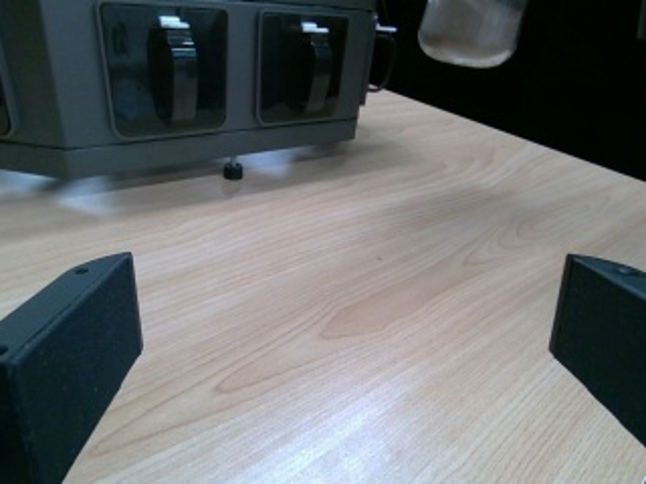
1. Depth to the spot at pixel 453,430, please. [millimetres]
172 mm
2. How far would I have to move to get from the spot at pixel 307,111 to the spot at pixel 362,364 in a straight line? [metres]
0.223 m
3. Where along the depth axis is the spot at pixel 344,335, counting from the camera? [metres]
0.210 m
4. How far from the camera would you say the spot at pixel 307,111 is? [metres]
0.350 m
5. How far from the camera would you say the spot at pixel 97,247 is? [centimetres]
24.6 cm
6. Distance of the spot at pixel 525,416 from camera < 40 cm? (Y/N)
Y
